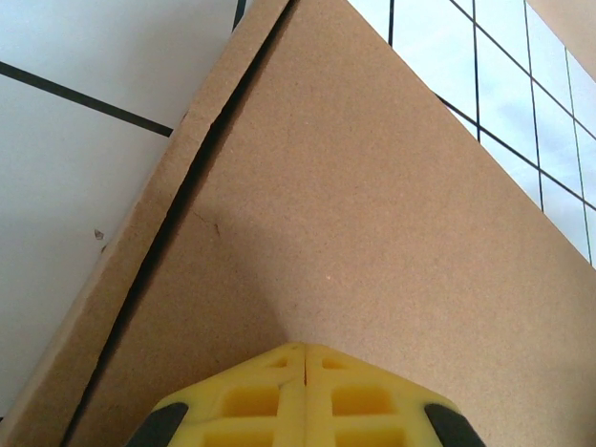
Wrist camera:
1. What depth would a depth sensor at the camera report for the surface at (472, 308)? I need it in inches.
about 6.1 inches
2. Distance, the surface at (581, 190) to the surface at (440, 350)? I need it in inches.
about 14.3 inches
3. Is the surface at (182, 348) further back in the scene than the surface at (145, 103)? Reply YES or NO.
NO
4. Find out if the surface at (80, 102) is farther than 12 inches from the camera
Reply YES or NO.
NO
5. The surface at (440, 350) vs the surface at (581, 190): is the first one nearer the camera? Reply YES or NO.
YES
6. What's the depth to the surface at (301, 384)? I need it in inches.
about 2.8 inches
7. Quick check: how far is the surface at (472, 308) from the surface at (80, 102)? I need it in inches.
about 6.6 inches
